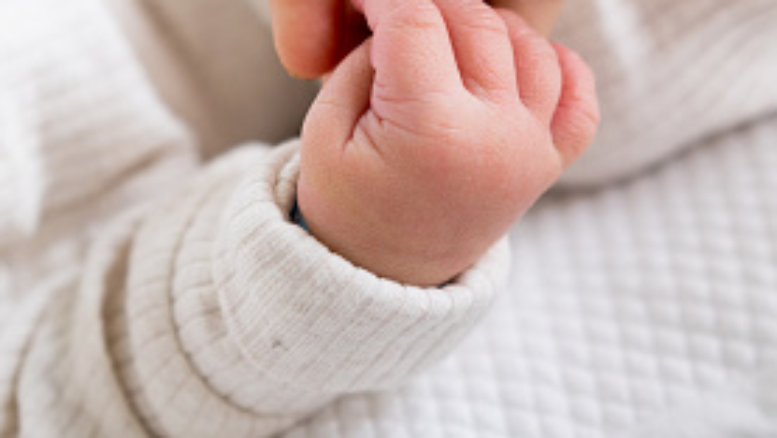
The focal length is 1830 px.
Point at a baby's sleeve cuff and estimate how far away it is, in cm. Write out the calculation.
Pixel: (326, 301)
Opposite edges: (214, 262), (455, 343)
Span in pixels = sqrt((455 - 214)^2 + (343 - 262)^2) = 254 px
Real span ≈ 5.0 cm
Distance = focal length * real span / span in pixels = 1830 * 5.0 / 254 = 36.0 cm
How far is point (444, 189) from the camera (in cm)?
34.1
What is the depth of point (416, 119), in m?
0.338
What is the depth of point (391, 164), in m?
0.340
